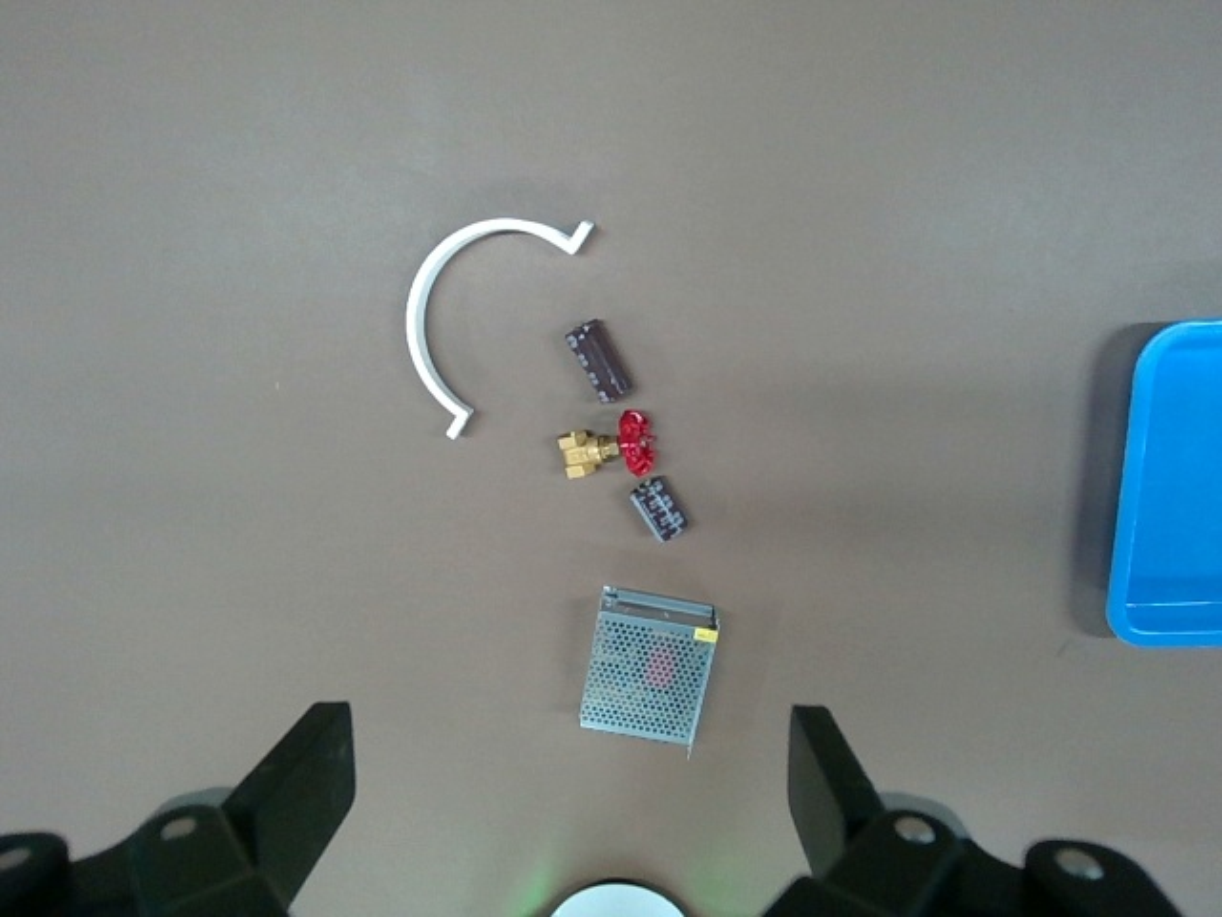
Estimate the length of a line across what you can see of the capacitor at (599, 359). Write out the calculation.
Actual span ≈ 6.3 cm
Opposite edges: (581, 326), (621, 397)
Span in pixels = √((621 − 581)² + (397 − 326)²) = 81 px
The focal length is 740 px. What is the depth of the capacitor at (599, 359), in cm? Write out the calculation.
Depth = focal length × actual span ÷ span in pixels = 740 × 6.3 ÷ 81 = 57.6 cm
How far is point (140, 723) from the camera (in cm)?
68.8
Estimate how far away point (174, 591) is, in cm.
65.7
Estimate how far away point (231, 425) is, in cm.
62.1
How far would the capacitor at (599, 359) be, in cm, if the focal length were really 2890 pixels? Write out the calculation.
Depth = focal length × actual span ÷ span in pixels = 2890 × 6.3 ÷ 81 = 224.8 cm
